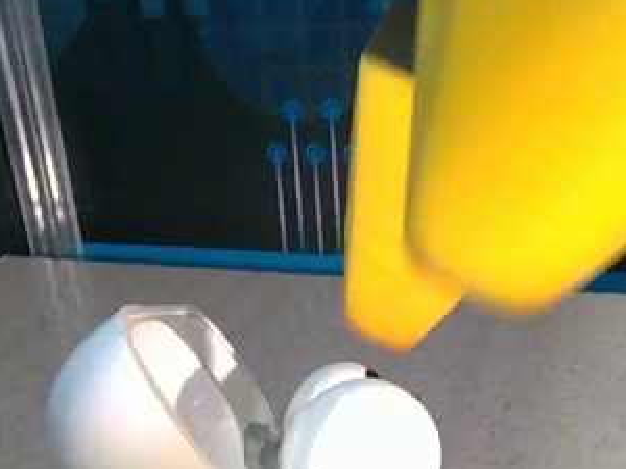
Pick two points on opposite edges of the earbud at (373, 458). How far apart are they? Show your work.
True size: about 1.5 cm
Endpoints: (280, 458), (441, 458)
Apparent size = 441 - 280 = 161 px
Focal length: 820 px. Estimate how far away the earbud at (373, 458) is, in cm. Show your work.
Distance = focal length * true size / apparent size = 820 * 1.5 / 161 = 7.6 cm
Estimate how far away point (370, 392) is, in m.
0.08
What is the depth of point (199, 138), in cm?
76.4
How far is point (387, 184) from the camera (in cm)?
17.3
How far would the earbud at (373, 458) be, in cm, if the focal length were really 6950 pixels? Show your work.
Distance = focal length * true size / apparent size = 6950 * 1.5 / 161 = 64.8 cm
